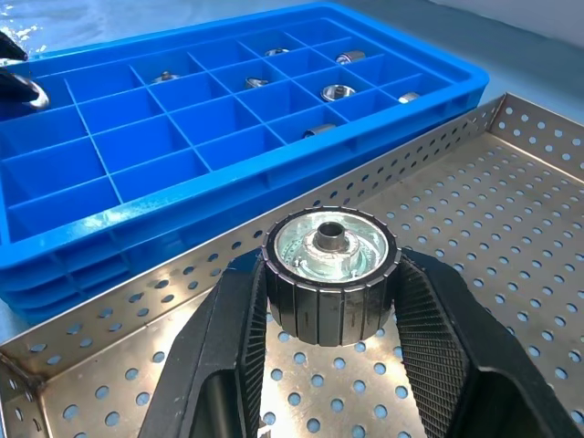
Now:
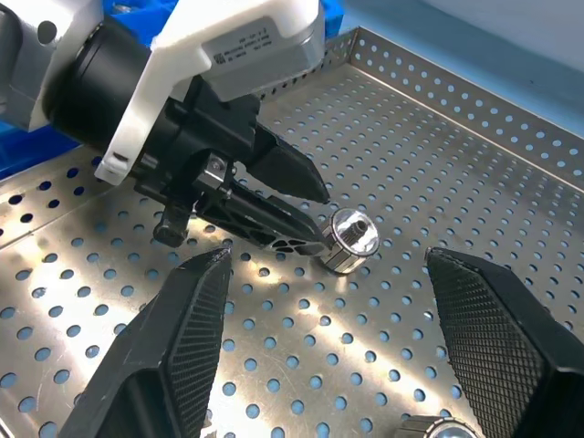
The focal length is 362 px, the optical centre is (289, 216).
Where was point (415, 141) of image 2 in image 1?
[582, 237]
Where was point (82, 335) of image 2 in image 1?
out of view
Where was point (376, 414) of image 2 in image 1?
out of view
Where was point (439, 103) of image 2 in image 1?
out of view
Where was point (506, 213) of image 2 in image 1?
out of view
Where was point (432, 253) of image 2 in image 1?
on the gripper
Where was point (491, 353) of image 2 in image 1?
on the gripper
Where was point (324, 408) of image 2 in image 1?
out of view
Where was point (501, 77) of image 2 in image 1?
out of view
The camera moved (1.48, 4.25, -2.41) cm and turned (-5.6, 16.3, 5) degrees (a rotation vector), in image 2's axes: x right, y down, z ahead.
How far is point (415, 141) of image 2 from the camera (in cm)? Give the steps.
In image 1: (582, 237)
Lens distortion: small
With the camera's turn undone = (582, 237) rotated by (5.6, -16.3, -5) degrees = (440, 183)
Shift in y = 183 - 141 = 42 px
Pixels from centre = 183 - 216 = -33 px
Depth = (focal length * move down - pixels from centre * move ahead) / shift = (362 * 4.25 - (-33) * (-2.41)) / 42 = (1538.5 - 79.53) / 42 = 1458.97 / 42 = 34.7 cm
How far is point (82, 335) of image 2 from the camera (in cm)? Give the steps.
In image 1: out of view, so can't triangulate
Depth ≈ 17.4 cm
